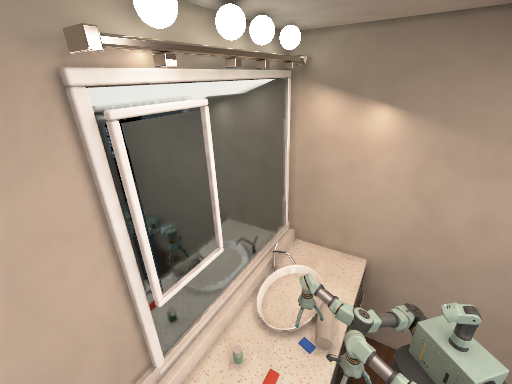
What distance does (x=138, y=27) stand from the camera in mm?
890

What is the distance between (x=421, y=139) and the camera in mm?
1651

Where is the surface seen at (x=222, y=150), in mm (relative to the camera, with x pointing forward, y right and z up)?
(1386, -183, 227)

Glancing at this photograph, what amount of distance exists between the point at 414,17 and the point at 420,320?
5.387 ft

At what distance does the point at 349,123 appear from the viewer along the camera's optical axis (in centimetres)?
184.3

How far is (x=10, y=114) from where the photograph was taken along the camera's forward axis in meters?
0.650

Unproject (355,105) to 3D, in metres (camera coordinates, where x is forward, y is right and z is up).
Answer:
(1.779, 0.699, 0.608)

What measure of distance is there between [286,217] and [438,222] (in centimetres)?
115.8

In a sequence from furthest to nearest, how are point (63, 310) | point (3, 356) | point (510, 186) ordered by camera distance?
point (510, 186)
point (63, 310)
point (3, 356)

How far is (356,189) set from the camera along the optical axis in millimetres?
1996

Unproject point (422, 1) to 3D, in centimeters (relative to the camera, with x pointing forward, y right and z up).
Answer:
(116.3, 76.5, 87.5)

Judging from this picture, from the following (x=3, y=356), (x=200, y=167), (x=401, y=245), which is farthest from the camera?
(x=401, y=245)

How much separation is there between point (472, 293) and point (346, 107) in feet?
5.346

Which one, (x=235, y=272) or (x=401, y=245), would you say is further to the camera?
(x=401, y=245)

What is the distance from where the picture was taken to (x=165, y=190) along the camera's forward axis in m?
1.029

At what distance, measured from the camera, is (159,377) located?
4.154 ft

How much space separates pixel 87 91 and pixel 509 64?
77.05 inches

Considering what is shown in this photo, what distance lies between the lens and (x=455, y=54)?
4.660 feet

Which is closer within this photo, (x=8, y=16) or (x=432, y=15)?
(x=8, y=16)

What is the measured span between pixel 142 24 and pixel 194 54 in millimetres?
199

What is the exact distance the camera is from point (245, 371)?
1.379 metres

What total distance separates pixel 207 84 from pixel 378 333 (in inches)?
102.64
